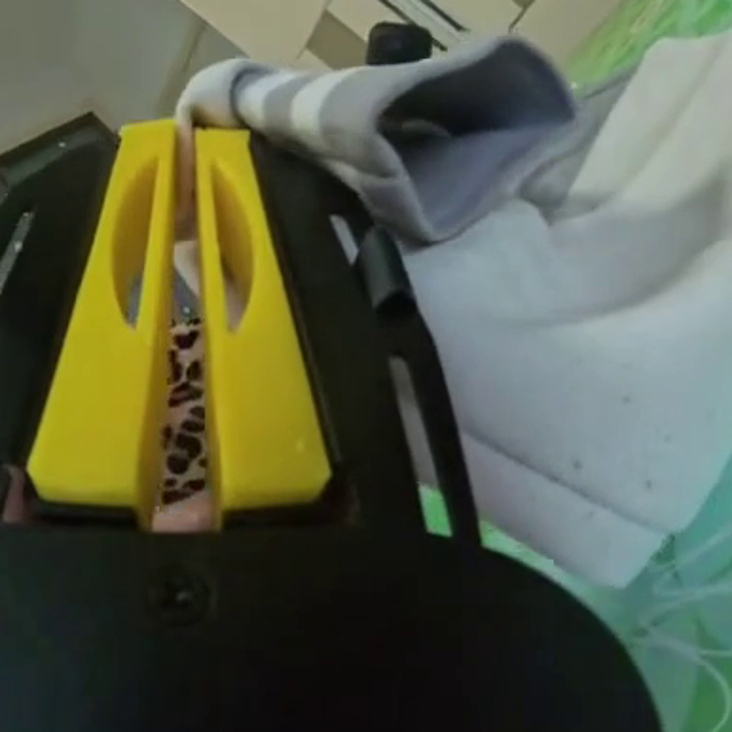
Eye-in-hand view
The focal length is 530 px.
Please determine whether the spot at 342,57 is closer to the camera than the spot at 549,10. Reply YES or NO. NO
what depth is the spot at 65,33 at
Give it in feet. Approx. 7.4 feet
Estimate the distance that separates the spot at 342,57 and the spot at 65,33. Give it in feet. Approx. 7.2 feet
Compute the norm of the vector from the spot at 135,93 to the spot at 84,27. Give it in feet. Approx. 1.7 feet
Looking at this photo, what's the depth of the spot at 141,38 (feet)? Approx. 7.1 feet
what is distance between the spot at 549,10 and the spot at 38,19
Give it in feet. Approx. 8.6 feet
